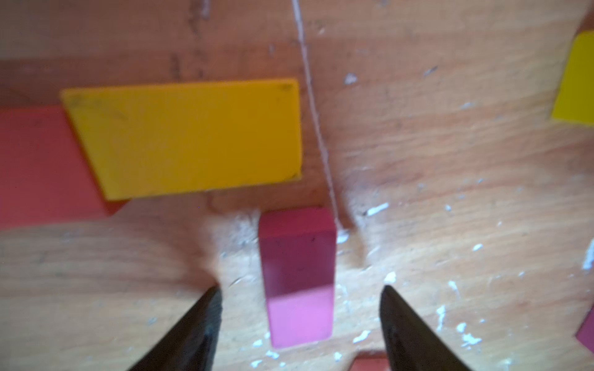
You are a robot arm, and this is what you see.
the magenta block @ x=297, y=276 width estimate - 3 cm
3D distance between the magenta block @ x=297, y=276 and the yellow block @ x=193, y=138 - 6 cm
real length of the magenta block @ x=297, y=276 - 6 cm
